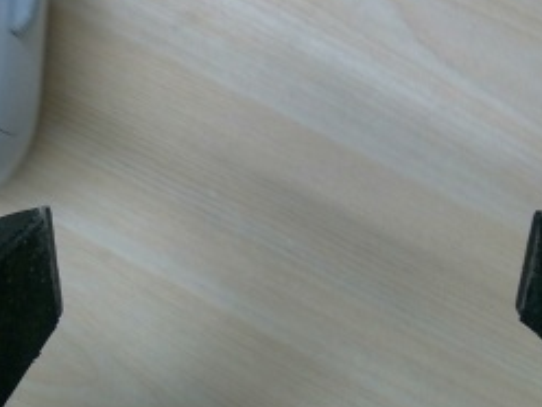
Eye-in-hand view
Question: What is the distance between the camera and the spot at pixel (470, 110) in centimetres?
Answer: 19.7 cm

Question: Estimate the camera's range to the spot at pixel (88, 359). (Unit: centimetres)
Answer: 18.9 cm

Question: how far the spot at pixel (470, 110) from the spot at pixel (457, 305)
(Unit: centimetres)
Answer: 7.9 cm

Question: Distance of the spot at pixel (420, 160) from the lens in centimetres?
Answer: 19.5 cm

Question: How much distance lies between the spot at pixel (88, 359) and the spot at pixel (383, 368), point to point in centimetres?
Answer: 11.9 cm

